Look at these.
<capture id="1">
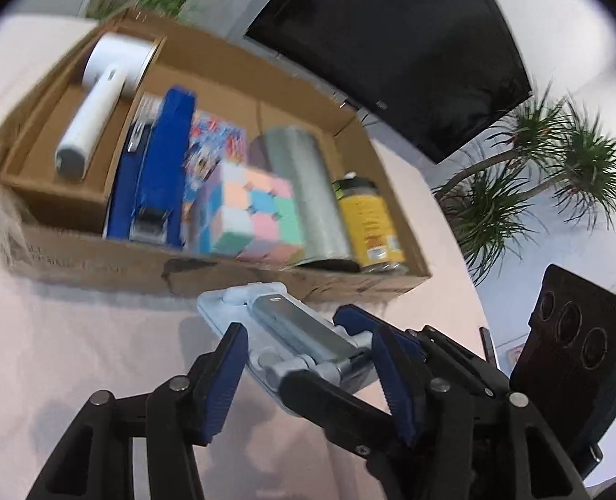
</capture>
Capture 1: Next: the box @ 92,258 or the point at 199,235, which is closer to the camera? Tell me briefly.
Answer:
Should be the box @ 92,258.
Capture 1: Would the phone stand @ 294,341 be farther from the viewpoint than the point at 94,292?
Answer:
No.
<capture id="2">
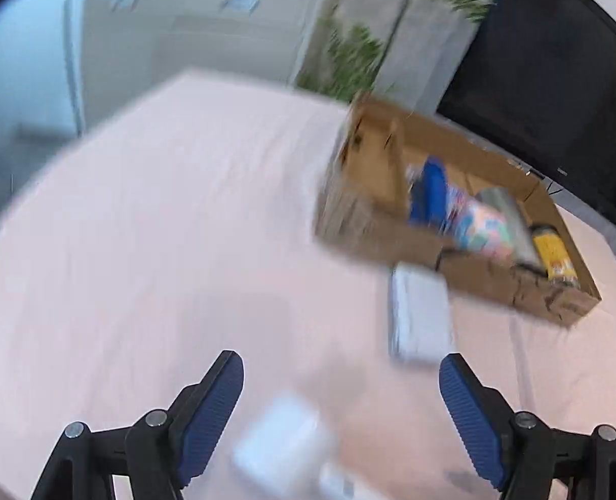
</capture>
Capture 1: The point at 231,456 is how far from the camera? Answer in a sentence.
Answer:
I'd estimate 164 mm.
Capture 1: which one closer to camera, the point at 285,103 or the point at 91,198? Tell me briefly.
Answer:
The point at 91,198, it seems.
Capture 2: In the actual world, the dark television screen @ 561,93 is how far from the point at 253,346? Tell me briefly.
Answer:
approx 1112 mm
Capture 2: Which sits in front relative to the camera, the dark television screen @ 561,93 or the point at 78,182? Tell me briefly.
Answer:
The point at 78,182, by the look of it.
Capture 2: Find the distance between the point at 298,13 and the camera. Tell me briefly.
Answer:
Depth: 667 mm.
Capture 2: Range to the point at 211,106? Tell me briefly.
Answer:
Maybe 532 mm.
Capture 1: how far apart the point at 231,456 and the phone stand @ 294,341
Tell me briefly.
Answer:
129 mm
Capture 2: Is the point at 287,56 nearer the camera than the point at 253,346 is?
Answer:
No.
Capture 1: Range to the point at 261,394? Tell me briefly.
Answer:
210 mm.
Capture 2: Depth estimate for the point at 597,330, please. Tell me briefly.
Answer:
Approximately 399 mm.
